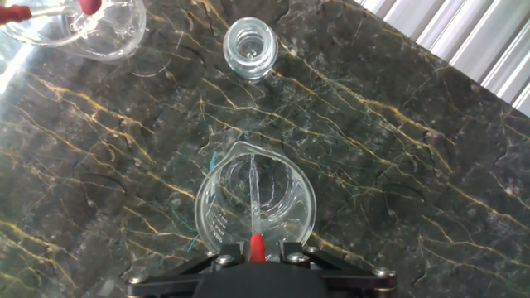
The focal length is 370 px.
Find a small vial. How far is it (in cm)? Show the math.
Pixel: (245, 32)
Edges: (231, 68), (270, 28)
Span in pixels = √((270 − 231)² + (68 − 28)²) = 56 px
Actual span ≈ 4.5 cm
Depth = focal length × actual span / span in pixels = 370 × 4.5 / 56 = 29.7 cm
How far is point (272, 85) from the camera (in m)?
0.36
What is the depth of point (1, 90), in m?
0.35
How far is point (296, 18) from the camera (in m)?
0.36
